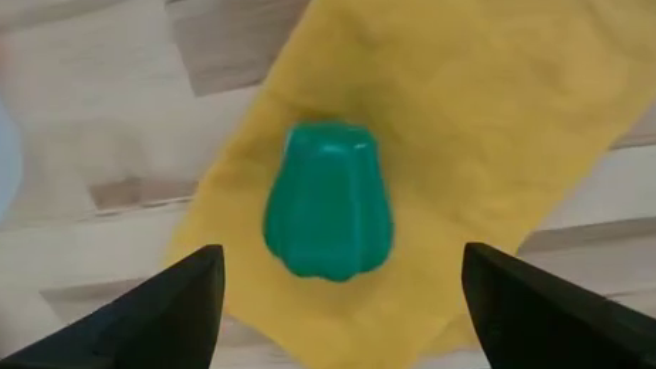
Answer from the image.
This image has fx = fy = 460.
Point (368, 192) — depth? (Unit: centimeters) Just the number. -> 15.3
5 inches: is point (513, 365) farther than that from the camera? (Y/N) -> N
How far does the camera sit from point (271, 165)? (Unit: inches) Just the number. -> 7.3
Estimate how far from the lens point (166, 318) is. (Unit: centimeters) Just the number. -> 7.1
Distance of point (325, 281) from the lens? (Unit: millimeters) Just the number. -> 215
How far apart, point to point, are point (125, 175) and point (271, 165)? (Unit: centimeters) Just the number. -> 6.8
